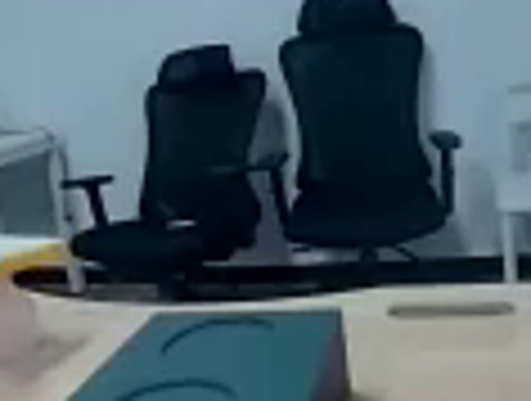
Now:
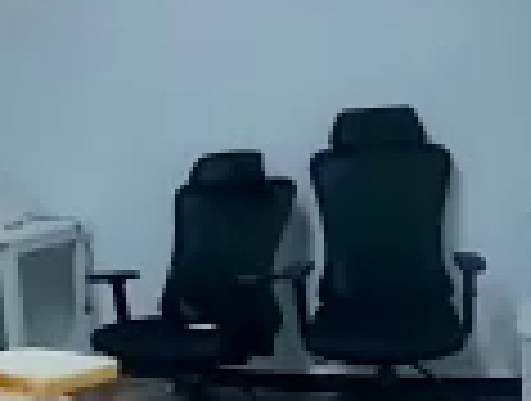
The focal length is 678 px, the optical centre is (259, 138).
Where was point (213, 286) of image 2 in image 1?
[189, 182]
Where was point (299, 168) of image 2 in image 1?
[268, 59]
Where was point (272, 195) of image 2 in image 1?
[242, 88]
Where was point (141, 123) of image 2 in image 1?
[104, 22]
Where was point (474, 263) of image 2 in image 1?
[450, 141]
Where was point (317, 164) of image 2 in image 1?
[286, 53]
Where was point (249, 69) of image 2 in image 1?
out of view
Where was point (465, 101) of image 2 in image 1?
out of view
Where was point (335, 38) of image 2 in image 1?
out of view
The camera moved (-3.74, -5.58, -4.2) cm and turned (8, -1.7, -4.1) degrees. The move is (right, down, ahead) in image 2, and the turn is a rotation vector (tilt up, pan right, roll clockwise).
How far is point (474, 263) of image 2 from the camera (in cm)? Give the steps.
Match in image 1: (450, 141)
Lens distortion: too large to triangulate
Depth ≈ 214.4 cm
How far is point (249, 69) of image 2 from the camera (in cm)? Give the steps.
Match in image 1: out of view, so can't triangulate
Depth ≈ 280.4 cm
